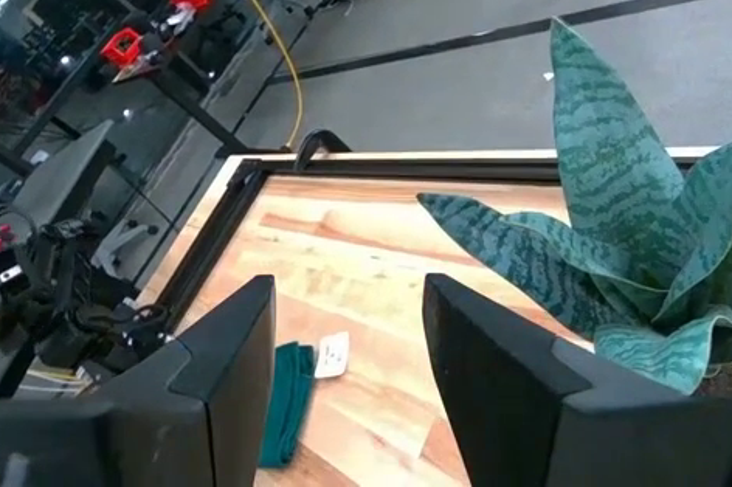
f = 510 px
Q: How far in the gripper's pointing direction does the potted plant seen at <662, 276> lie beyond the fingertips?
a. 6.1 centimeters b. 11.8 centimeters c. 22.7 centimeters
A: b
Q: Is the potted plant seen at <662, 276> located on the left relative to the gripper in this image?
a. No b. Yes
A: a
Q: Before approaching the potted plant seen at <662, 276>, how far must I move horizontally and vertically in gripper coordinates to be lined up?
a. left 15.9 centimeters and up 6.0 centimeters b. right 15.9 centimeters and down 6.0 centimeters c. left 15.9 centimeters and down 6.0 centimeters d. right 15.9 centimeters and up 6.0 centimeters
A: b
